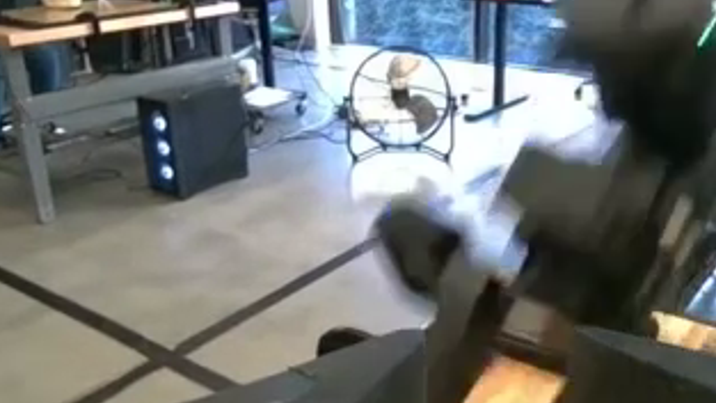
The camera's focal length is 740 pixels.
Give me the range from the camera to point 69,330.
Approximately 2549 millimeters

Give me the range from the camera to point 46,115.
Approximately 3350 millimeters

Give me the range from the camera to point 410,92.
Approximately 4255 millimeters

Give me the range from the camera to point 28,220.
Approximately 3432 millimeters

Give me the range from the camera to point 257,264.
Approximately 2951 millimeters

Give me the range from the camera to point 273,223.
Approximately 3310 millimeters

